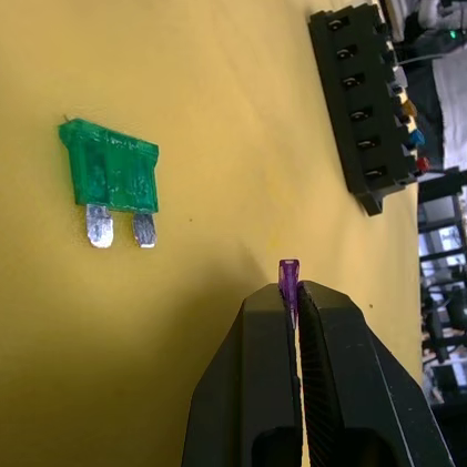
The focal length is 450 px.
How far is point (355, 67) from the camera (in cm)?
22.1
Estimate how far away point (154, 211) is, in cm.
9.0
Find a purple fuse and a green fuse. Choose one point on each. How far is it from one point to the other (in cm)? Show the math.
Purple fuse: at (288, 268), depth ~ 9.9 cm
Green fuse: at (113, 163), depth ~ 8.3 cm
Difference in the image plane ~ 4.0 cm
Depth difference = 9.9 - 8.3 = 1.6 cm
Distance = sqrt(difference in the image plane**2 + depth difference**2) = sqrt(4.0**2 + 1.6**2) = 4.3 cm
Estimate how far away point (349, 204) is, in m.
0.235
